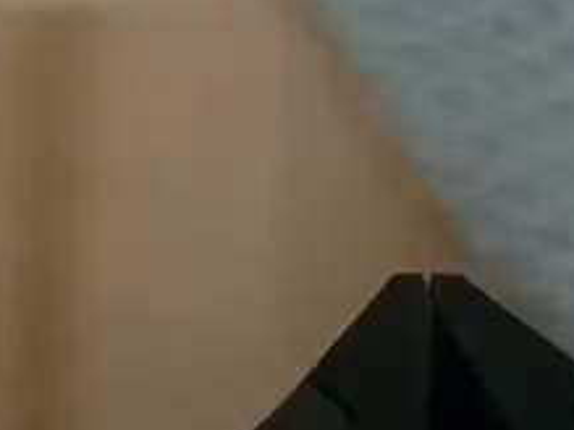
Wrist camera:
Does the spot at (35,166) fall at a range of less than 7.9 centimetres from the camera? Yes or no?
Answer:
No
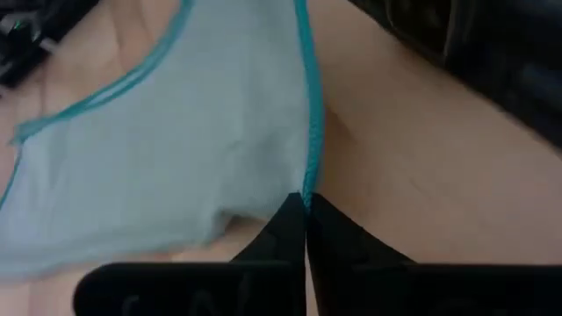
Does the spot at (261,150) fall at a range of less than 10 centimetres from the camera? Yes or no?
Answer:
No
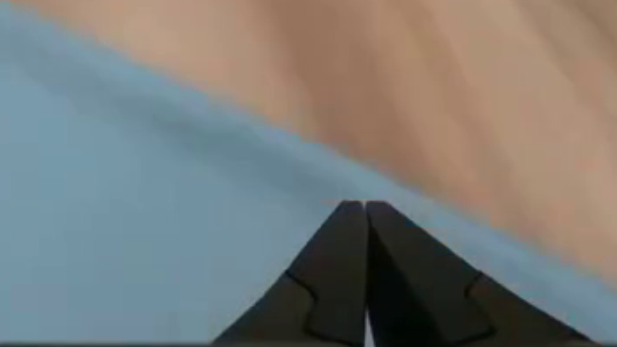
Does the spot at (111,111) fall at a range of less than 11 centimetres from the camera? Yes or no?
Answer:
No
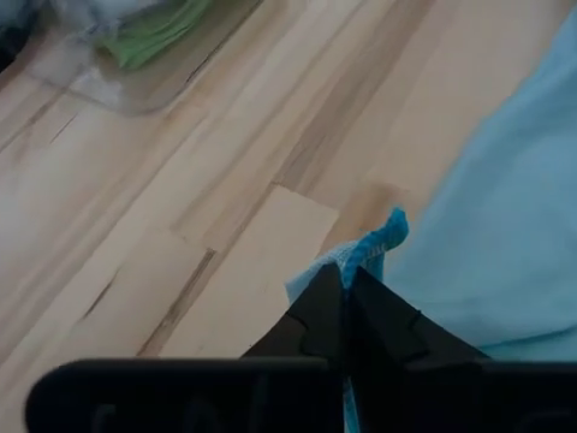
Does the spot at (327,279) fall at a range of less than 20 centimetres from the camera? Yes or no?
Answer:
Yes
